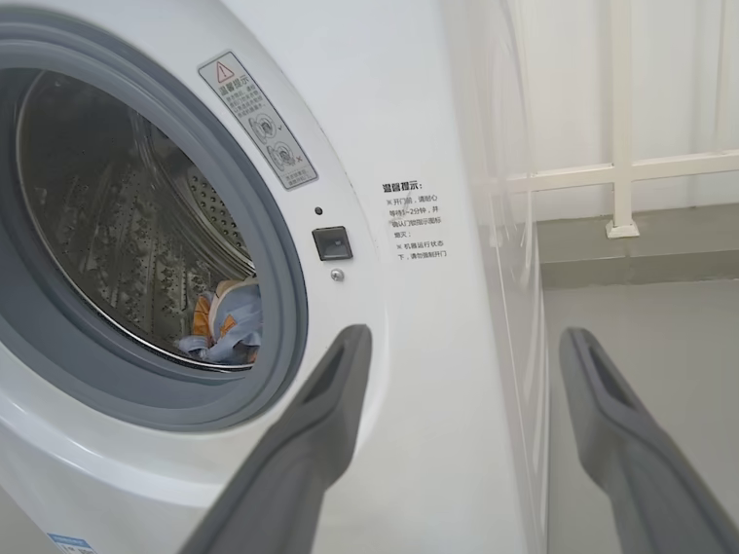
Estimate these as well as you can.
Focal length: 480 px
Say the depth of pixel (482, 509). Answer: ~34.2 cm
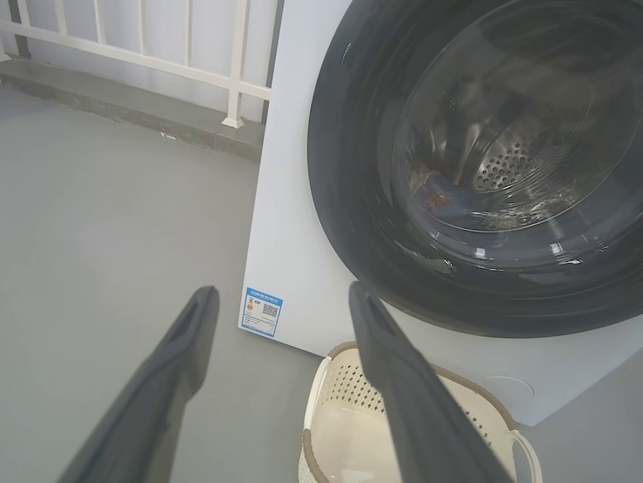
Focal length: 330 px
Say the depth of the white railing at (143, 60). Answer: ~103.9 cm
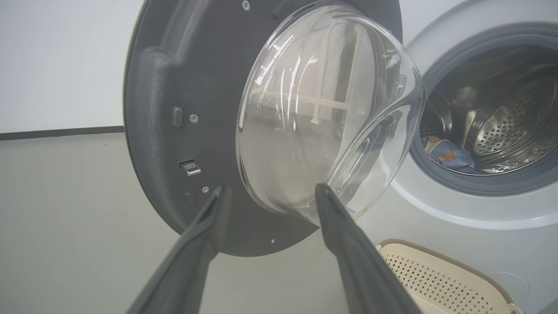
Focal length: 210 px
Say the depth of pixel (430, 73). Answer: ~40.4 cm
